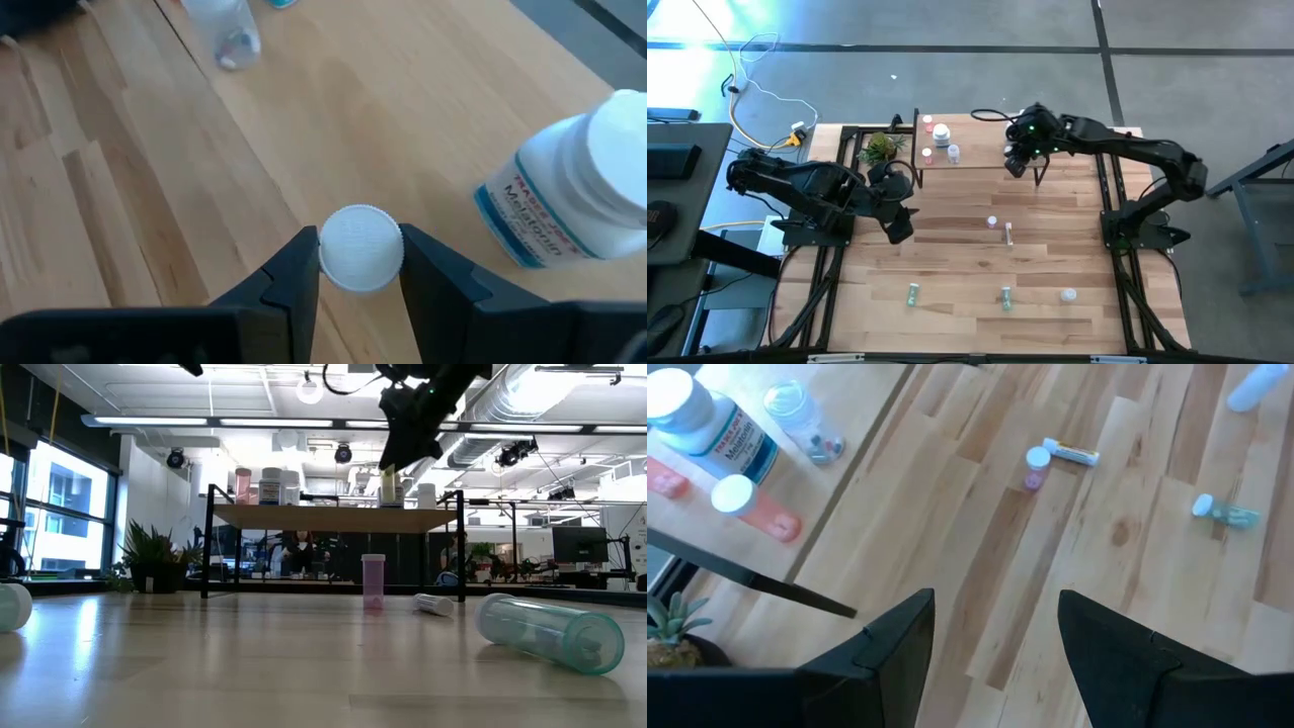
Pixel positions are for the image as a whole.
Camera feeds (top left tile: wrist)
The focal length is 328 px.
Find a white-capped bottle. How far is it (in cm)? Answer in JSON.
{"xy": [360, 249], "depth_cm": 9.7}
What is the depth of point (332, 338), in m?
0.295
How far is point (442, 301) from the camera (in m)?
0.070
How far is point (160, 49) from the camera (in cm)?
41.7
